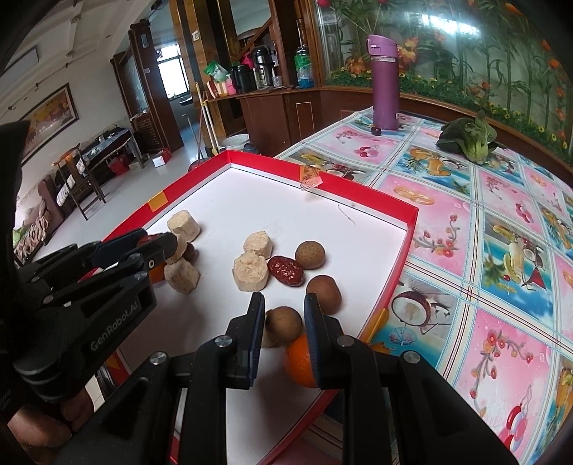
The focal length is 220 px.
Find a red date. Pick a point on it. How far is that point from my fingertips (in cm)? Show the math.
Where the fingertips would meet: pixel (285, 302), depth ~ 12.9 cm
Red date: pixel (283, 268), depth ~ 15.8 cm
Ahead = object depth - fingertip depth = 15.8 - 12.9 = 2.9 cm
Right of the fingertips ~ -0.1 cm
Down from the fingertips ~ -1.7 cm
Distance = sqrt(ahead**2 + right**2 + down**2) = sqrt(2.9**2 + (-0.1)**2 + (-1.7)**2) = 3.4 cm
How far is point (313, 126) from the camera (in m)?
1.347
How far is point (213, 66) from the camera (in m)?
1.305
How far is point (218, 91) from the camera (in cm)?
148.3
